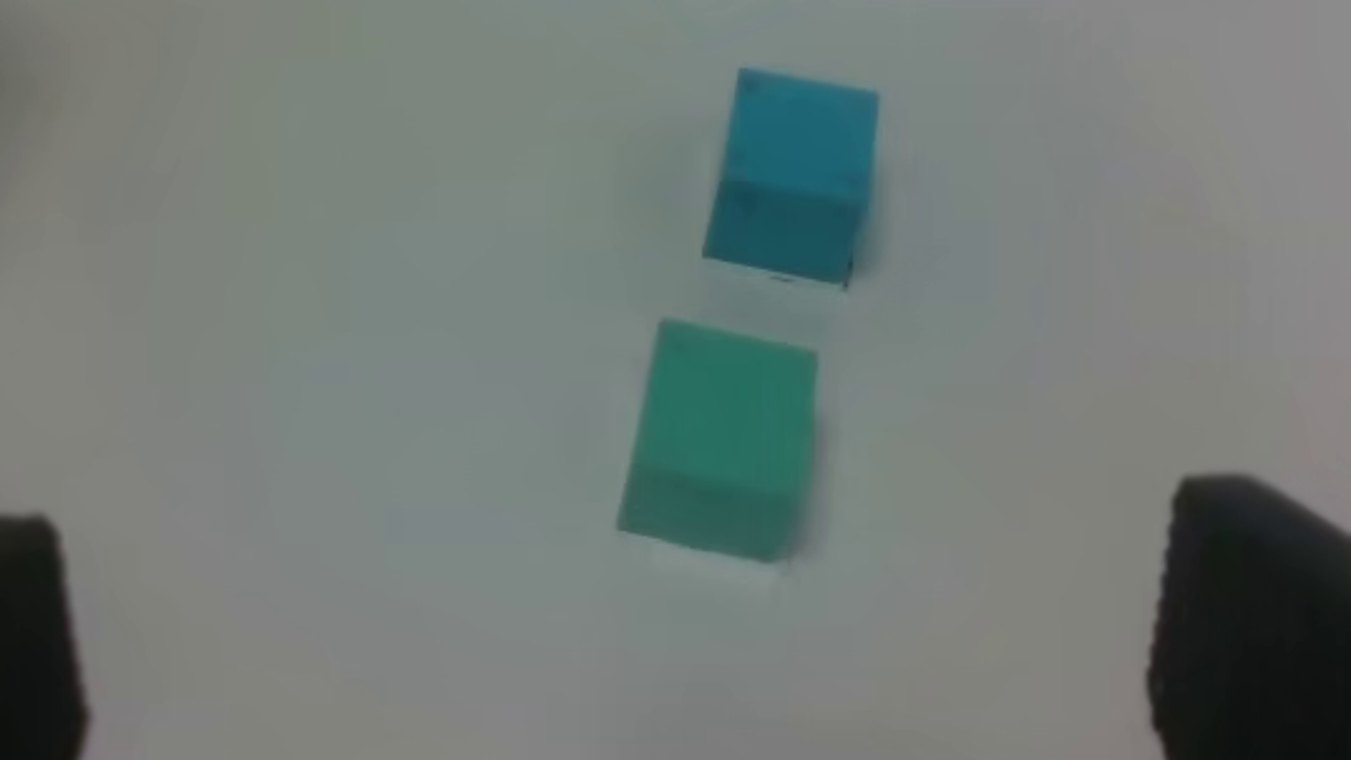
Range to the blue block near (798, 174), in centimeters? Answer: Roughly 40 centimeters.
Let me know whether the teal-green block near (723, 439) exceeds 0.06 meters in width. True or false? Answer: False.
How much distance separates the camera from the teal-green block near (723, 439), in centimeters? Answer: Roughly 35 centimeters.
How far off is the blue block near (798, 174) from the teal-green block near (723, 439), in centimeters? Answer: Roughly 8 centimeters.
